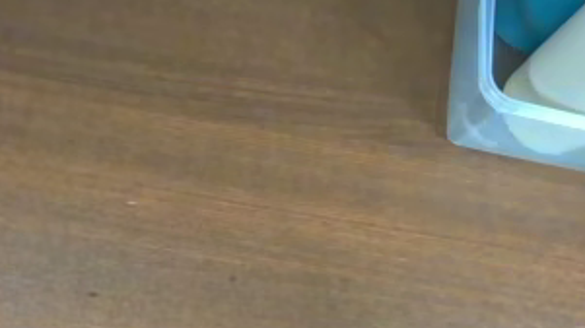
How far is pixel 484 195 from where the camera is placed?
17.67 inches

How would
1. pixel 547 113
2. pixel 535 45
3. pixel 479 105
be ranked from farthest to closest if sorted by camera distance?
pixel 535 45 → pixel 479 105 → pixel 547 113

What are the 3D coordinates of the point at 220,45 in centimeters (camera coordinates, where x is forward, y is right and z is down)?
(46.5, -5.3, -8.7)

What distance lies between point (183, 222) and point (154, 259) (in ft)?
0.102

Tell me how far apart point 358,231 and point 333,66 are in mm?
124

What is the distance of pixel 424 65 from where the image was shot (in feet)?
1.563

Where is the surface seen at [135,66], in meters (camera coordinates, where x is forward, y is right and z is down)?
(0.453, -0.114, -0.070)

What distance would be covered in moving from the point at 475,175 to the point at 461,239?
48 mm

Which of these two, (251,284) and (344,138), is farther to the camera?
(344,138)

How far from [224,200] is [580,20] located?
0.794 feet

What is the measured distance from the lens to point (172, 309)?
40.3cm

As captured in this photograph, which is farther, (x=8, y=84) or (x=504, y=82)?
(x=504, y=82)

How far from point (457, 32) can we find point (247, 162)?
18.5 cm

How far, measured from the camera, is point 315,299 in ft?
1.358

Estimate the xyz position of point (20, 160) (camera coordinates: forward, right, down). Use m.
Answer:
(0.423, -0.186, -0.003)

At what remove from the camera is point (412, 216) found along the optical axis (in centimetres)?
43.8

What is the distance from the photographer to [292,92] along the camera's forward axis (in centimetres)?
45.8

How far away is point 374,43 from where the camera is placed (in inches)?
18.81

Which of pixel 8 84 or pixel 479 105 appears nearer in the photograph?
pixel 479 105

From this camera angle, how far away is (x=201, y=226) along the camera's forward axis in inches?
16.59

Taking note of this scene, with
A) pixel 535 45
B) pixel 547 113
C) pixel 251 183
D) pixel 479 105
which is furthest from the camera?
pixel 535 45

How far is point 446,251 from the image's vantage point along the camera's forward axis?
433 millimetres

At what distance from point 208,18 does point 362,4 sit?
0.385 feet
